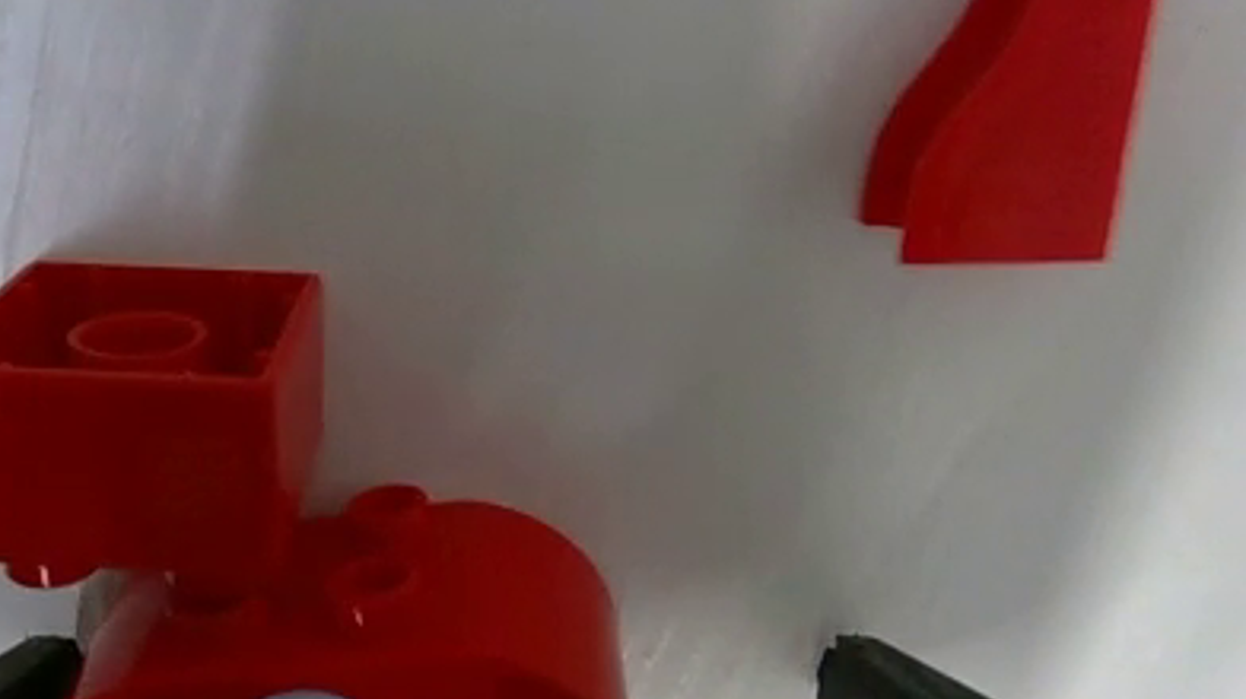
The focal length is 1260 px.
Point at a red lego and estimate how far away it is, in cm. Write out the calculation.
Pixel: (999, 147)
Opposite edges: (934, 55), (1137, 93)
Size in the image = sqrt((1137 - 934)**2 + (93 - 55)**2) = 207 px
True size ~ 1.8 cm
Distance = focal length * true size / size in the image = 1260 * 1.8 / 207 = 11.0 cm
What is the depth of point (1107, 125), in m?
0.11
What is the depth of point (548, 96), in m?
0.12
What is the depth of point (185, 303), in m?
0.13
